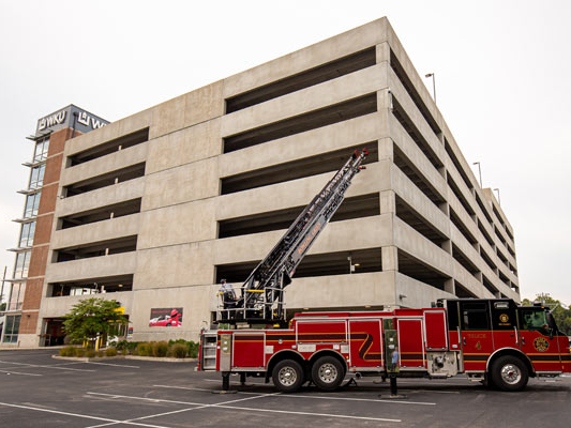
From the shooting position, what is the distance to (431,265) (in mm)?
31062

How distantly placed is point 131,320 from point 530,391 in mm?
29715

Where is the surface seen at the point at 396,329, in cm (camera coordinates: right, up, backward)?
(353, -365, -1372)

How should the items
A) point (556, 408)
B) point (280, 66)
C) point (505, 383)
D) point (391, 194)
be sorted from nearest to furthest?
point (556, 408)
point (505, 383)
point (391, 194)
point (280, 66)

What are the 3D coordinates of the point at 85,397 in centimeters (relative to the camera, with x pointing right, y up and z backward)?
(-588, -539, -1283)

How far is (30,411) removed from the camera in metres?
10.5

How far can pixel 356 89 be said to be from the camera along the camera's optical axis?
28.5 metres

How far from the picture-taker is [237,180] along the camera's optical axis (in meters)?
33.9

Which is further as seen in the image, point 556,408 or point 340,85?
point 340,85

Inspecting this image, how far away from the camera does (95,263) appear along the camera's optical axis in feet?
131

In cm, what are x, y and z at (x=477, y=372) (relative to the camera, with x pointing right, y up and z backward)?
(599, -496, -1347)

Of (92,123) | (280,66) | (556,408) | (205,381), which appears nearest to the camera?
(556,408)

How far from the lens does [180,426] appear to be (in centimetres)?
864

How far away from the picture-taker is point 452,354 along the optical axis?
1354cm

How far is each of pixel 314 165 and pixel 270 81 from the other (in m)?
7.33

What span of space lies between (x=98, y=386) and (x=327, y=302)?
14029 mm

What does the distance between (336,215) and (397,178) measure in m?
6.89

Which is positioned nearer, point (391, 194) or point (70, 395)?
point (70, 395)

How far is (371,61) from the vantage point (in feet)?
98.8

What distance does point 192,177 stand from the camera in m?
34.8

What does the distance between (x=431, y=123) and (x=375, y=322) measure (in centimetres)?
2933

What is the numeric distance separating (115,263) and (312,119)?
69.7 feet
